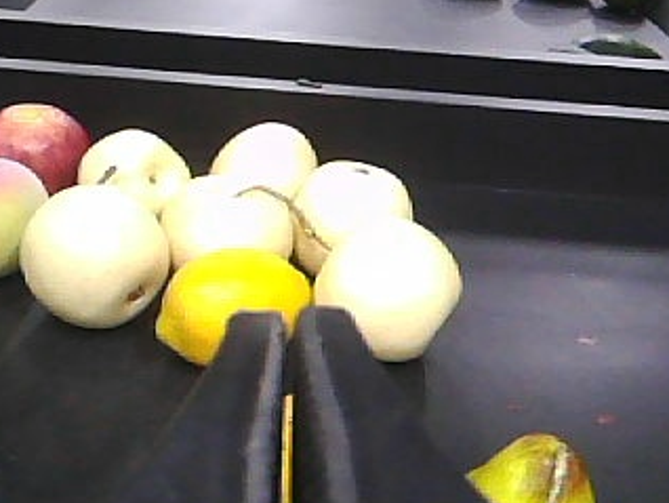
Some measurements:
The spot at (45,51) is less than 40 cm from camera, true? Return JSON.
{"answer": false}

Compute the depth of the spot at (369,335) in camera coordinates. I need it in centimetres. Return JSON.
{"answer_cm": 58.9}

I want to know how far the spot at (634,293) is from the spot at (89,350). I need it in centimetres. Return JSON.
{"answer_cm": 35.8}

